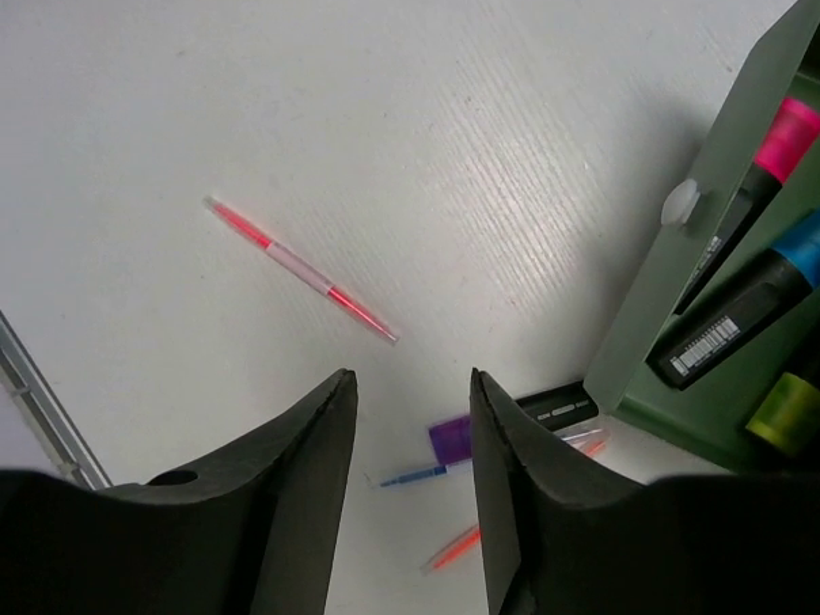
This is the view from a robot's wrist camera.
Query: Between the green pen box at (646, 306) and the purple-capped marker at (451, 436), which object is the farther one from the gripper's fingertips?
Result: purple-capped marker
Query: Which direction, right or left, would a robot push the blue pen at (414, 474) to get it to the green pen box at (646, 306)?
Result: right
Query: Going by the image alone, is the green pen box at (646, 306) on the right or the left of the orange pen at (455, 547)?
Result: right
